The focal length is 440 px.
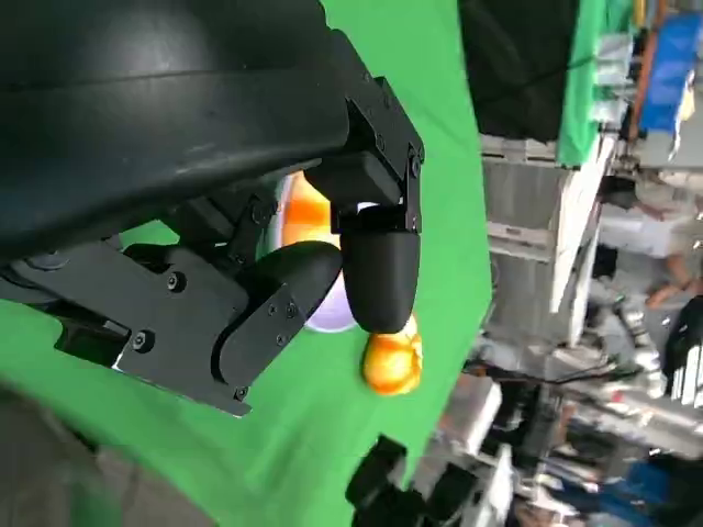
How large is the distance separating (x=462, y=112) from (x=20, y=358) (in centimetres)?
53.5

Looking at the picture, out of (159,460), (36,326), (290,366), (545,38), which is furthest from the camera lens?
(545,38)

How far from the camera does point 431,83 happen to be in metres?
0.483

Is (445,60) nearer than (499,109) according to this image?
Yes

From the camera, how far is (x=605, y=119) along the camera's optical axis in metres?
1.026

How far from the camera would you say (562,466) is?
328.1 cm

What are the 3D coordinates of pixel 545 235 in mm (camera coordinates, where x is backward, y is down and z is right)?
(-1366, -95, 594)

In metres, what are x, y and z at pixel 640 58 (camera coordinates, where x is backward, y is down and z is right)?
(-0.956, -0.464, 0.634)

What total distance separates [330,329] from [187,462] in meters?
0.149

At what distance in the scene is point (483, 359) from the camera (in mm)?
3075

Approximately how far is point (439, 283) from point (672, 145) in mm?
922

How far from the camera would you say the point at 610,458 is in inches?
120.75

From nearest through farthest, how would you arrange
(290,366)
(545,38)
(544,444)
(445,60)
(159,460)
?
(159,460), (290,366), (445,60), (545,38), (544,444)

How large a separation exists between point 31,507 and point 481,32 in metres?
1.075

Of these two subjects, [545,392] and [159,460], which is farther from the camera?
[545,392]

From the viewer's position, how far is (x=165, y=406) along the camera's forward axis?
0.281m

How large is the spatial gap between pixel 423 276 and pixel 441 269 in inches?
2.35

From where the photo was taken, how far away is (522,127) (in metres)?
1.070

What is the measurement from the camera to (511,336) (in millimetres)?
2993

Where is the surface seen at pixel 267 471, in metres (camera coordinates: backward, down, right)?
(-0.380, 0.183, -0.079)

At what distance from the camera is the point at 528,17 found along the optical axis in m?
0.870

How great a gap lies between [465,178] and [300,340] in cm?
37.7
